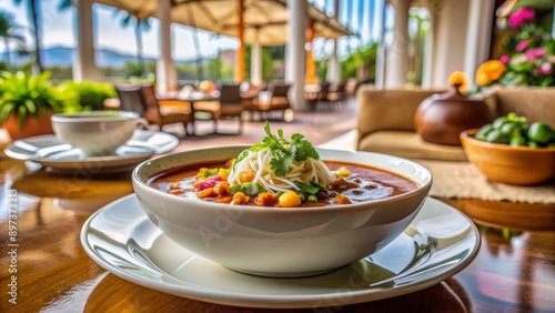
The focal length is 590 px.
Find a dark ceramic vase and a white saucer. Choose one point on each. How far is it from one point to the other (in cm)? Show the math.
Dark ceramic vase: at (450, 117), depth ~ 113.5 cm
White saucer: at (221, 284), depth ~ 38.8 cm
Offset across the image ~ 40.4 cm
Depth offset = 113.5 - 38.8 = 74.7 cm
Total distance = sqrt(offset across the image**2 + depth offset**2) = sqrt(40.4**2 + 74.7**2) = 84.9 cm
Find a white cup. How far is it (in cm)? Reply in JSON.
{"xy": [97, 130], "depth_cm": 67.3}
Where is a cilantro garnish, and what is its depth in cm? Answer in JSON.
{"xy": [282, 150], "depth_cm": 43.5}
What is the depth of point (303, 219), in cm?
35.8
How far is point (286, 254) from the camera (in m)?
0.372
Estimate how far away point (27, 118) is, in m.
0.888
